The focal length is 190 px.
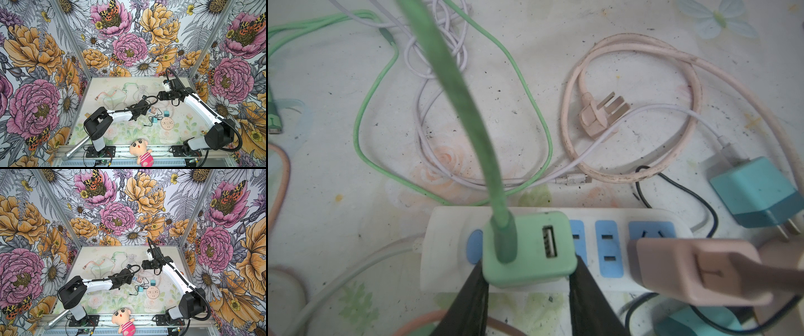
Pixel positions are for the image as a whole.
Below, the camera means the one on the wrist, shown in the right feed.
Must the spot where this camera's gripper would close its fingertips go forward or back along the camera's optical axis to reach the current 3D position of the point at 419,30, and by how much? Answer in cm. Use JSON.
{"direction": "back", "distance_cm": 5.3}

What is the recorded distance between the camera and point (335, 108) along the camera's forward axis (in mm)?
192

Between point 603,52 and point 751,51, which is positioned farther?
point 751,51

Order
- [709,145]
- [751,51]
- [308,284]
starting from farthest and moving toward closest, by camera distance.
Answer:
[751,51] → [709,145] → [308,284]

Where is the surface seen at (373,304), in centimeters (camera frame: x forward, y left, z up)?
(13.8, 11.4, -9.8)

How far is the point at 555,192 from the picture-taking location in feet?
0.559

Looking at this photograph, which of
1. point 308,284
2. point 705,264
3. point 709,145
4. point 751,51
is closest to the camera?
point 705,264

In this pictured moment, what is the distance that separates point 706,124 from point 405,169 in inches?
11.40

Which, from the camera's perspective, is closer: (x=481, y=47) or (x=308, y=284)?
(x=308, y=284)

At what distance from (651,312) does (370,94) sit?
30.8 centimetres

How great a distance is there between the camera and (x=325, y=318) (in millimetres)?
134

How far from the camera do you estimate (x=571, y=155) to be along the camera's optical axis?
0.566ft

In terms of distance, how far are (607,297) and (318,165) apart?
0.271 metres

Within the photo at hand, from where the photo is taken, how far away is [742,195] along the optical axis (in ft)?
0.508

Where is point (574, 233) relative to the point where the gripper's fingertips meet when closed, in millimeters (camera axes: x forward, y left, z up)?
(36, -32, 5)

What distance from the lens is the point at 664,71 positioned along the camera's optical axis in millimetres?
223

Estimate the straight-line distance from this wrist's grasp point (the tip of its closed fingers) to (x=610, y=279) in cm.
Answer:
6.4

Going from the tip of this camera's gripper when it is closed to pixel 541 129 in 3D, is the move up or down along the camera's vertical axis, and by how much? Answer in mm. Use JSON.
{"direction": "up", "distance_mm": 82}

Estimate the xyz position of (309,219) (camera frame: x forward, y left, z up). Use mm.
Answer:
(156, 183, -45)

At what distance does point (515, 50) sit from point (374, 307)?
0.853 feet

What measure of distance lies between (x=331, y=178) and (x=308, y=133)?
0.179ft

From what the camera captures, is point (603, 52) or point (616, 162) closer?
point (616, 162)

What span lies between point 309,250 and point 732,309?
31.6 centimetres

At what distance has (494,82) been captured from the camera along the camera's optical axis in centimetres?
20.9

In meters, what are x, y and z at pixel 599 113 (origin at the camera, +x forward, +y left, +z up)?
(0.168, -0.063, 0.041)

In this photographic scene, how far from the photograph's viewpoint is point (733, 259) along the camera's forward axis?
0.240ft

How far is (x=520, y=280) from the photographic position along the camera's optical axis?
0.078 m
